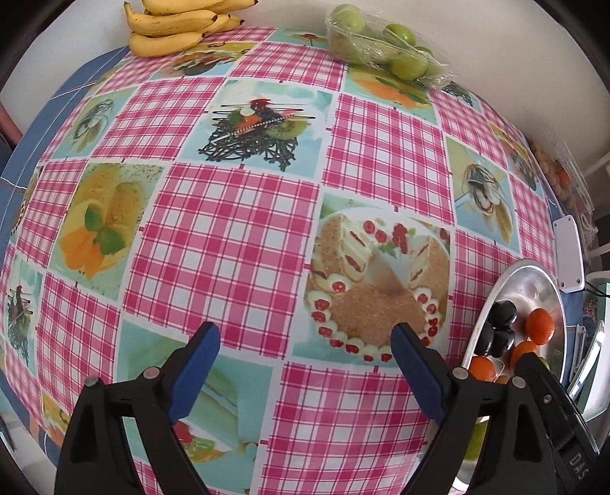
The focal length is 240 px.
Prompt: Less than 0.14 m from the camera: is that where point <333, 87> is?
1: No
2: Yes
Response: 1

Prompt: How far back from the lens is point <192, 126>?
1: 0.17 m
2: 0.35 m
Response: 1

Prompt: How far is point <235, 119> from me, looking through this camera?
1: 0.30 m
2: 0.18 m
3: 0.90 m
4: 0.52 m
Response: 2

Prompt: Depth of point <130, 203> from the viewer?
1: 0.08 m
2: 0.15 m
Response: 2

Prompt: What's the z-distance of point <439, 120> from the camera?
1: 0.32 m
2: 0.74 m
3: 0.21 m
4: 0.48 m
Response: 3

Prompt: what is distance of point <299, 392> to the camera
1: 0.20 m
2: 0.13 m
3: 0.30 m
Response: 2

